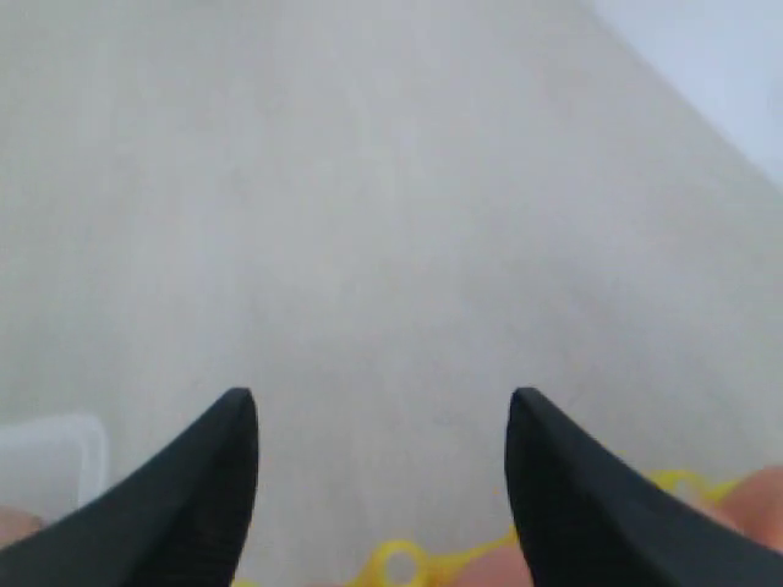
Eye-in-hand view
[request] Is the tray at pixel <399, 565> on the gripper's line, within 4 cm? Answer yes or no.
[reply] no
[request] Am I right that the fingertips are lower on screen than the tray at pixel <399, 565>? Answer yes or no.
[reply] no
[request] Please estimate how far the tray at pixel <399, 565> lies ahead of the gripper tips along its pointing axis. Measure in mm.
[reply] 61 mm
